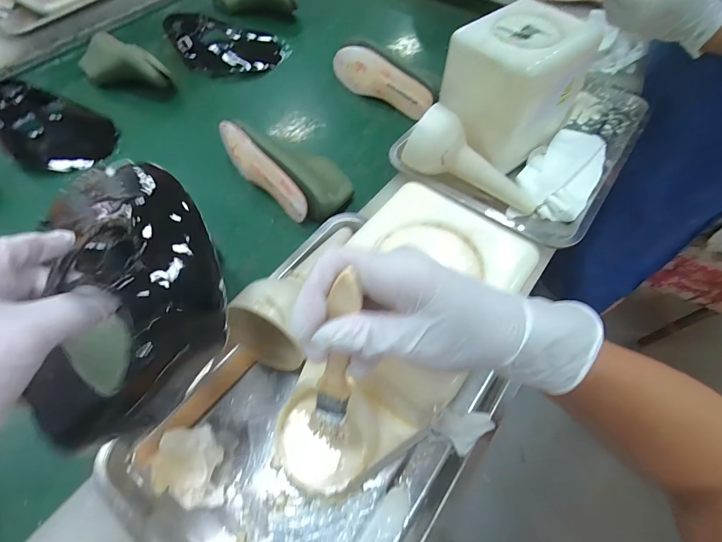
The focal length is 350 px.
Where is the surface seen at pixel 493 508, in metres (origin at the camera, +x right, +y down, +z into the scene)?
(0.397, 0.712, 1.045)

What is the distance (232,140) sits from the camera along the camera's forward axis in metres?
0.563

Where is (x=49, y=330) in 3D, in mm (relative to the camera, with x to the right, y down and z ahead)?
(-165, 31, 184)

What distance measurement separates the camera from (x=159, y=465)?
0.979 ft

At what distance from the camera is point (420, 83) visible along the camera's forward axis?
64.0cm

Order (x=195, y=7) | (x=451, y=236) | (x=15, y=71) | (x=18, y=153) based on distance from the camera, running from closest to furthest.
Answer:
(x=451, y=236) < (x=18, y=153) < (x=15, y=71) < (x=195, y=7)

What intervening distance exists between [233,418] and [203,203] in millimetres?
380

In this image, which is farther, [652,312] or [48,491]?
[652,312]

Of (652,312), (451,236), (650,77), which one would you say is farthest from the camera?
(652,312)

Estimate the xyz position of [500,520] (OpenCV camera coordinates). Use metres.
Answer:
(0.414, 0.740, 1.036)

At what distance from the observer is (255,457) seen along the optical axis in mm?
340

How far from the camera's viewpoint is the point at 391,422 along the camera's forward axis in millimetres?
304

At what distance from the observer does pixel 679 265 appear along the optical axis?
2.723 feet

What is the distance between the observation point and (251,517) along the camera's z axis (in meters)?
0.312

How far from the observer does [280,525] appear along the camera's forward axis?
1.010 feet

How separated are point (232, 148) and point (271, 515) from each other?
51.2 cm

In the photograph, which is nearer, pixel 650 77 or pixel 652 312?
pixel 650 77

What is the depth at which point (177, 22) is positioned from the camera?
75.2cm

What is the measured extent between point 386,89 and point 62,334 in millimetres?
646

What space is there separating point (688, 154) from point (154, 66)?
1035mm

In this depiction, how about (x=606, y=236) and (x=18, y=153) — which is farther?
(x=606, y=236)

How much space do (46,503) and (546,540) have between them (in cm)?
115.1

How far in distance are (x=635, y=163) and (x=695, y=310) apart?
0.476 m
